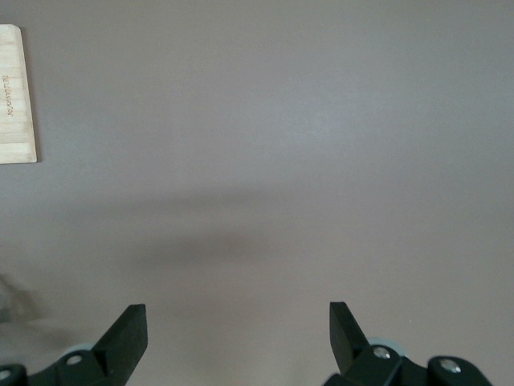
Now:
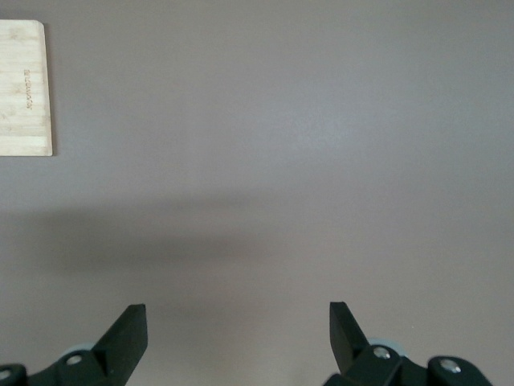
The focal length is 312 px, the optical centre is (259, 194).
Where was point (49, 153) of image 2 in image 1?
[33, 160]
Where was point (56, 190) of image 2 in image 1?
[42, 196]
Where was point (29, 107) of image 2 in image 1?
[10, 113]
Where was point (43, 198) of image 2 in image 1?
[30, 205]
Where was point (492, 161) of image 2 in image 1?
[486, 149]
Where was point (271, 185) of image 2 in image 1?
[259, 183]
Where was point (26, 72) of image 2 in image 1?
[4, 78]
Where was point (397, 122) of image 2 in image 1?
[386, 113]
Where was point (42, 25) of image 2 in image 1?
[18, 29]
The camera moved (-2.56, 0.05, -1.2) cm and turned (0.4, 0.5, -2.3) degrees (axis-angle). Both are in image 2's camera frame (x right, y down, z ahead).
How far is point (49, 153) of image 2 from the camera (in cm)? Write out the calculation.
Same point in image 1: (33, 160)
Lens distortion: small
Corrected for the turn = (33, 160) rotated by (-0.4, -0.5, 2.3) degrees = (31, 153)
Shift in x = 31 − 49 = -18 px
Pixels from centre = 31 − 259 = -228 px
Depth = (focal length × move right − pixels from centre × move ahead) / shift = (312 × (-2.56) − (-228) × (-1.2)) / (-18) = (-798.72 − 273.6) / (-18) = -1072.32 / (-18) = 59.6 cm
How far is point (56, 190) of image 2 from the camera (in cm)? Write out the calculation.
Same point in image 1: (42, 196)
Lens distortion: small
Corrected for the turn = (42, 196) rotated by (-0.4, -0.5, 2.3) degrees = (38, 189)
Shift in x = 38 − 56 = -18 px
Pixels from centre = 38 − 259 = -221 px
Depth = (focal length × move right − pixels from centre × move ahead) / shift = (312 × (-2.56) − (-221) × (-1.2)) / (-18) = (-798.72 − 265.2) / (-18) = -1063.92 / (-18) = 59.1 cm
